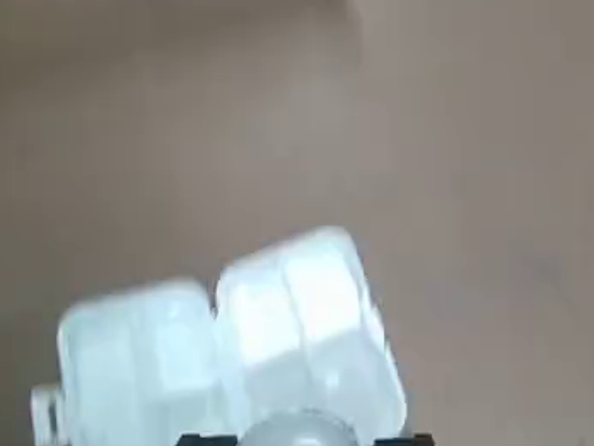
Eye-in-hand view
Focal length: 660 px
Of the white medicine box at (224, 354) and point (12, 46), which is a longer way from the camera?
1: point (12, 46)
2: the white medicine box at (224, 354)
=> 1
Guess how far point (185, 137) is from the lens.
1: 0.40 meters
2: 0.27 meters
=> 1
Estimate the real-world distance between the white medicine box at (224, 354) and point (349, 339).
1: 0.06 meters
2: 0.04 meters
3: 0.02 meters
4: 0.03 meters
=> 1
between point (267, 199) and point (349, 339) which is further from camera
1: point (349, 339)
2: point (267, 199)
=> 2
